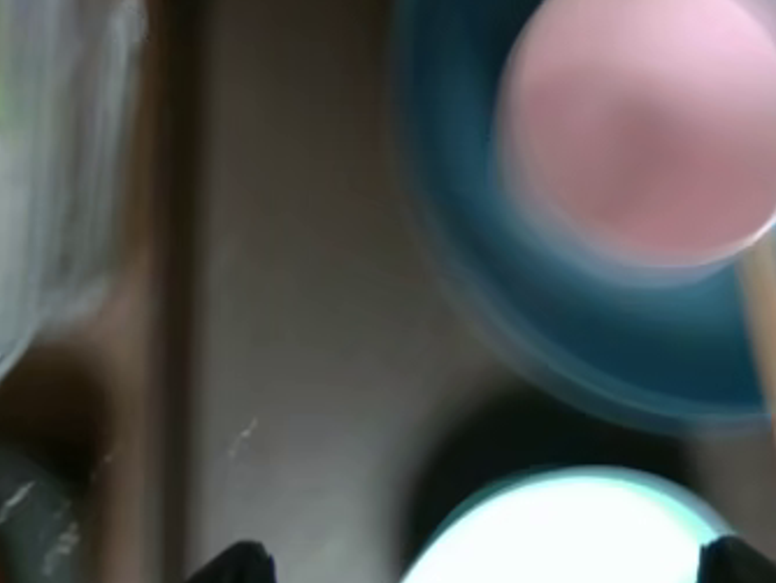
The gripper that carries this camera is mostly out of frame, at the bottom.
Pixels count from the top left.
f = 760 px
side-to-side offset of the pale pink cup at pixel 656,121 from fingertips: right: 4.3 centimetres
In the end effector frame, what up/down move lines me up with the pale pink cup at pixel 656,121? up: 3.4 centimetres
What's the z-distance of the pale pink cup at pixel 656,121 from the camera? 17.9 centimetres
